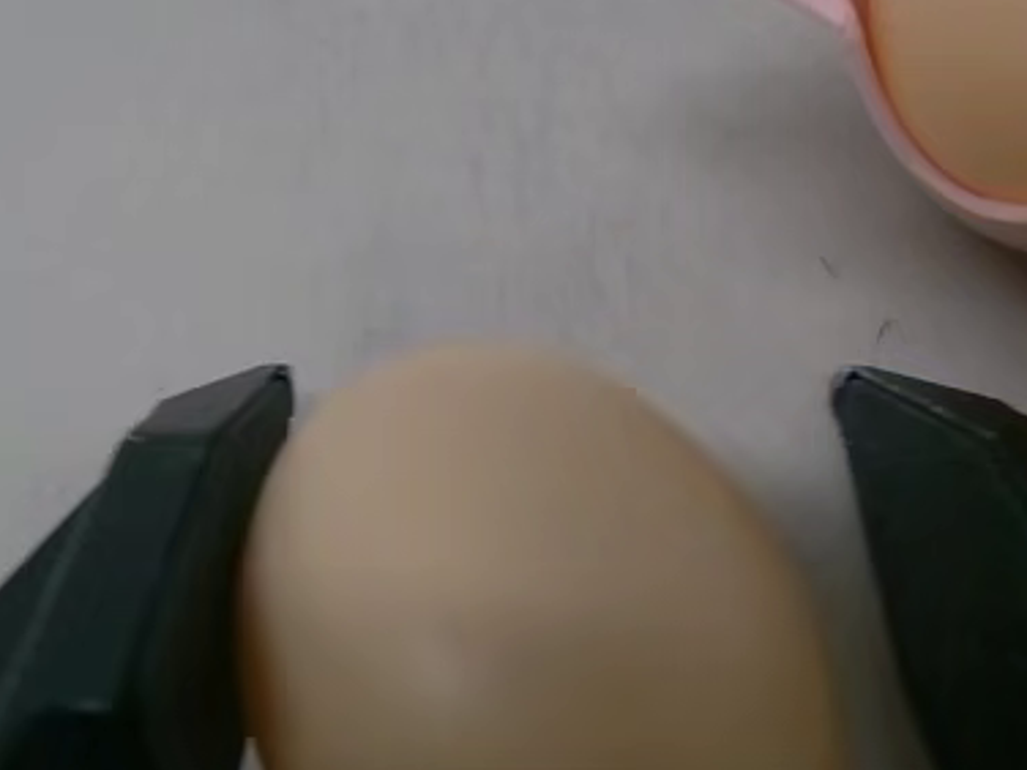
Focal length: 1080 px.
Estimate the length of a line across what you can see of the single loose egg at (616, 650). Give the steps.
True size ≈ 4.1 cm
Endpoints: (241, 661), (823, 645)
Size in pixels = √((823 − 241)² + (661 − 645)²) = 582 px
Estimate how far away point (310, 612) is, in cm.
7.2
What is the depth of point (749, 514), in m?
0.080
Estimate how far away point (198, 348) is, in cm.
10.8
